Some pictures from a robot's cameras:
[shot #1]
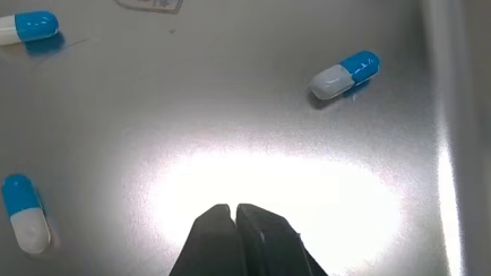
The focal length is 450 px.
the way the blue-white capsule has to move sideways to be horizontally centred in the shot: right.
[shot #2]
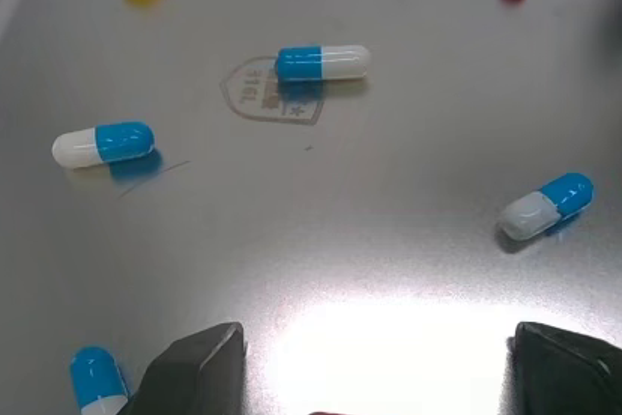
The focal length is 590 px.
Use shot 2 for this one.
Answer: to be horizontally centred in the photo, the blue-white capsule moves left.
